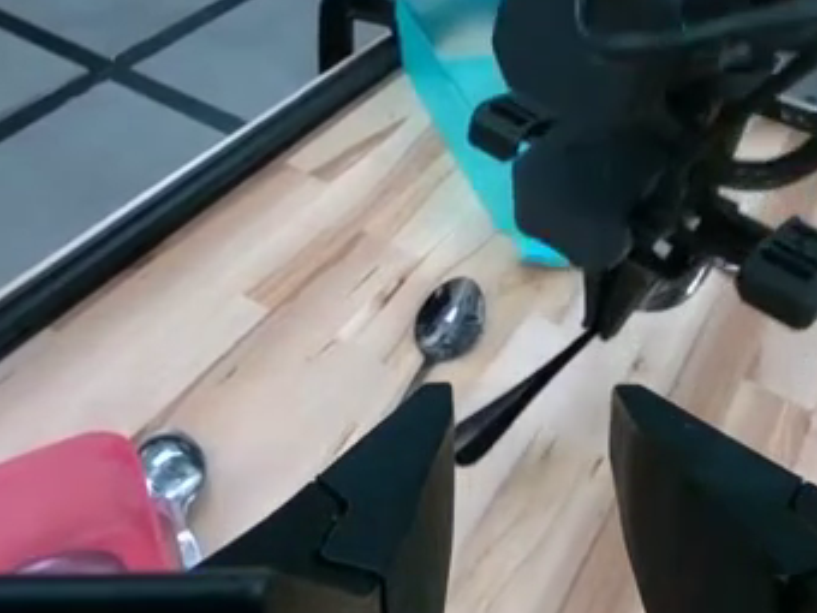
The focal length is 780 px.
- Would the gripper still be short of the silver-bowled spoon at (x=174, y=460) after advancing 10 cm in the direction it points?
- Yes
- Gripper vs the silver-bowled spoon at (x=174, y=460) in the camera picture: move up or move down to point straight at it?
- Down
